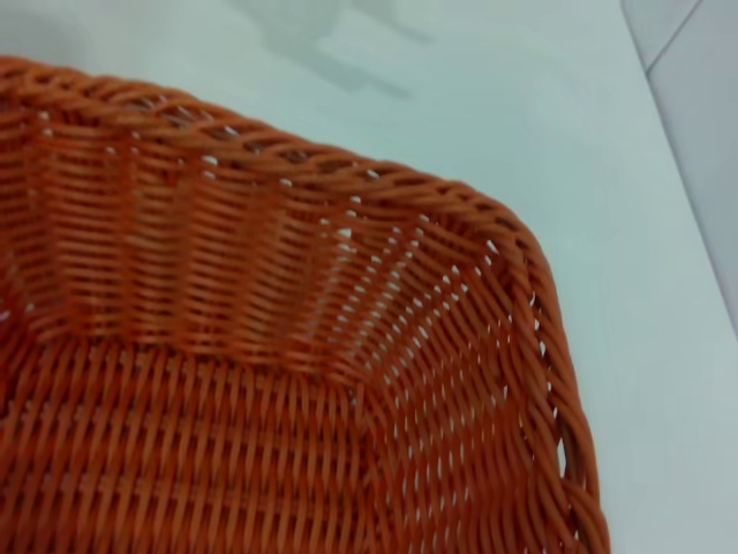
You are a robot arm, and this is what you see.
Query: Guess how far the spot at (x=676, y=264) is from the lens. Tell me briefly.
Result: The camera is 0.404 m from the spot at (x=676, y=264).
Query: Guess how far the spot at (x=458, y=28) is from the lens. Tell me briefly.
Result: The camera is 0.474 m from the spot at (x=458, y=28).
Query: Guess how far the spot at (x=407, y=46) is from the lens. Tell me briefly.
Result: The camera is 0.441 m from the spot at (x=407, y=46).
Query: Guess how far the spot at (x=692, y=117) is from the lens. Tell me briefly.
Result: The camera is 0.464 m from the spot at (x=692, y=117).
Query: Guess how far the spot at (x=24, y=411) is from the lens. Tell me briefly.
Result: The camera is 0.236 m from the spot at (x=24, y=411).
